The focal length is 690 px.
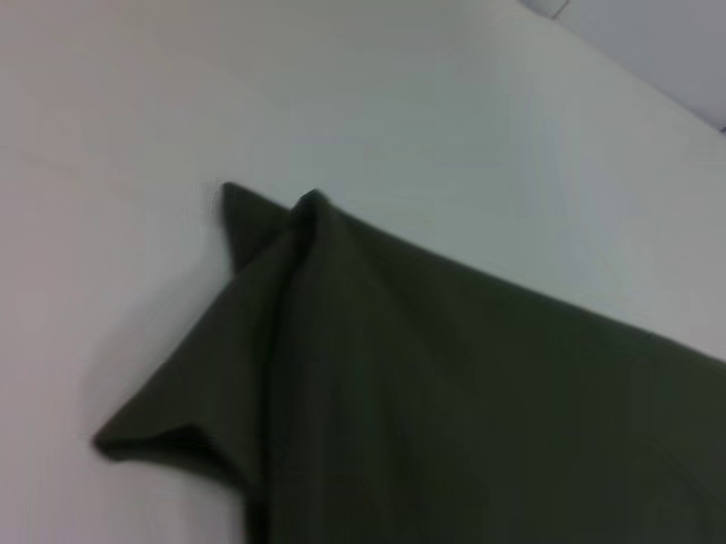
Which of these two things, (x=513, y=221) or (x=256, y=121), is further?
(x=513, y=221)

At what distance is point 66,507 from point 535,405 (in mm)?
232

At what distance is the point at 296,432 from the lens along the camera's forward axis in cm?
25.8

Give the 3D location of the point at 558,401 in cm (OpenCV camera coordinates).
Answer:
(10.7, 6.7, 36.7)

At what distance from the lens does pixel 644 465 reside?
377 mm

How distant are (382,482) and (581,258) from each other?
0.29 meters

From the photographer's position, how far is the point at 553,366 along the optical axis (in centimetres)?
38.4

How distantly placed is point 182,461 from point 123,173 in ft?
0.43

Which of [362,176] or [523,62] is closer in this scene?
[362,176]

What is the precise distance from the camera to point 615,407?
39.5 cm

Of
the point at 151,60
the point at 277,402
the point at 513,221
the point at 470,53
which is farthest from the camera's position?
the point at 470,53

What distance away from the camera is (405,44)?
558mm

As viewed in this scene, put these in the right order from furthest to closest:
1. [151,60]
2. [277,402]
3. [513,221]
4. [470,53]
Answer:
[470,53], [513,221], [151,60], [277,402]

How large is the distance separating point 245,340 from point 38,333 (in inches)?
2.91

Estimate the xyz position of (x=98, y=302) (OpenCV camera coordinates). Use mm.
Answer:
(-93, 9, 250)

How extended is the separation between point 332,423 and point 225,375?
4.7cm

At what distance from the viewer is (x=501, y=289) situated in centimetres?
40.4

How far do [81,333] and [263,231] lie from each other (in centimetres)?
10.3

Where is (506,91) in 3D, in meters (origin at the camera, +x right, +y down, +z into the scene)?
(0.135, -0.165, 0.620)

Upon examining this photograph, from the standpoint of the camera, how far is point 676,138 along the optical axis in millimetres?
852

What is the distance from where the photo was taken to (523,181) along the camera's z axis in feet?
1.71

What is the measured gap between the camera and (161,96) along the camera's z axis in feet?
1.12

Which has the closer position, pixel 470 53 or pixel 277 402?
pixel 277 402
